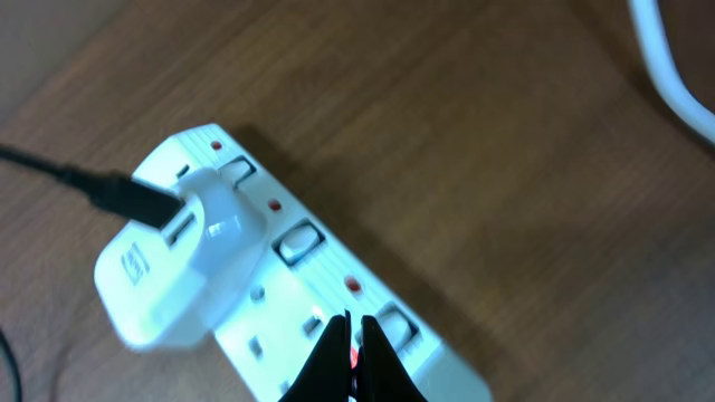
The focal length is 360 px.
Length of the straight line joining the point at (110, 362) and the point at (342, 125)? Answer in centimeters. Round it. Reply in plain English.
The point at (110, 362) and the point at (342, 125) sit about 18 cm from each other.
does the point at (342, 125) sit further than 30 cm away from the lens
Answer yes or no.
No.
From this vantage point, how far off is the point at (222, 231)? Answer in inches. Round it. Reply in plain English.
In camera coordinates, the point at (222, 231) has a depth of 5 in.
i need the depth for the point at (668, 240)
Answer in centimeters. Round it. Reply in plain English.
The camera sees the point at (668, 240) at a depth of 14 cm.
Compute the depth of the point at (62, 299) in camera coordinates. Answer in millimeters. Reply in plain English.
Along the camera's viewing axis, the point at (62, 299) is 218 mm out.
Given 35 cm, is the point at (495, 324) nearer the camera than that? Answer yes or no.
Yes.
